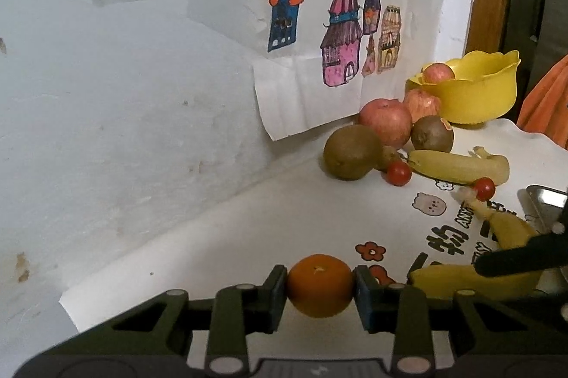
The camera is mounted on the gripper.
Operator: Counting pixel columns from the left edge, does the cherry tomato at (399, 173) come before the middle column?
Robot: no
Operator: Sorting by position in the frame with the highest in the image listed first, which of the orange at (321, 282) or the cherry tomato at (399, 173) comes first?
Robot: the cherry tomato
